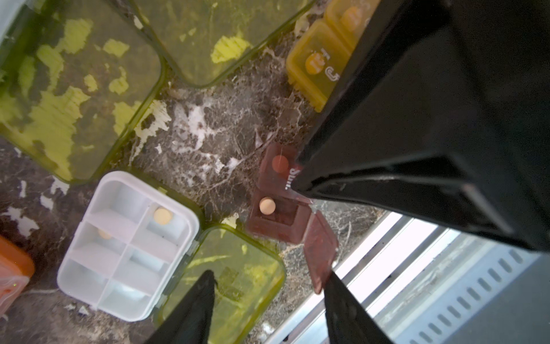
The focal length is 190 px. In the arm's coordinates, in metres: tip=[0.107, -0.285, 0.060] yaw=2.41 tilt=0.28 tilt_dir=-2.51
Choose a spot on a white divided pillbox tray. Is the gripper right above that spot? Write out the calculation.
White divided pillbox tray: at (115, 273)
Spot straight below the gripper: (264, 228)
Offset right in the picture ≈ -0.098 m
Offset up in the picture ≈ -0.017 m
Picture right, in the arm's axes = (cos(yaw), sin(yaw)) = (cos(2.41), sin(2.41)) = (-0.744, 0.668)
Picture up, in the arm's axes = (-sin(yaw), cos(yaw)) = (-0.668, -0.744)
Move = offset right × picture right + offset up × picture up = -0.098 × (-0.744, 0.668) + (-0.017) × (-0.668, -0.744) = (0.084, -0.053) m
Goal = tip + move = (0.107, -0.285) + (0.084, -0.053) = (0.191, -0.338) m
Length of the move = √(0.084² + (-0.053)²) = 0.099 m
Lined up (within 0.02 m)? 0.099 ≥ 0.02, so no
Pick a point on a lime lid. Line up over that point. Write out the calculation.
Lime lid: at (81, 68)
Spot straight below the gripper: (264, 228)
Offset right in the picture ≈ -0.111 m
Offset up in the picture ≈ 0.103 m
Picture right, in the arm's axes = (cos(yaw), sin(yaw)) = (cos(2.41), sin(2.41)) = (-0.744, 0.668)
Picture up, in the arm's axes = (-sin(yaw), cos(yaw)) = (-0.668, -0.744)
Move = offset right × picture right + offset up × picture up = -0.111 × (-0.744, 0.668) + 0.103 × (-0.668, -0.744) = (0.014, -0.151) m
Goal = tip + move = (0.107, -0.285) + (0.014, -0.151) = (0.121, -0.436) m
Length of the move = √(0.014² + (-0.151)²) = 0.152 m
Already lined up (within 0.02 m)? 0.152 ≥ 0.02, so no
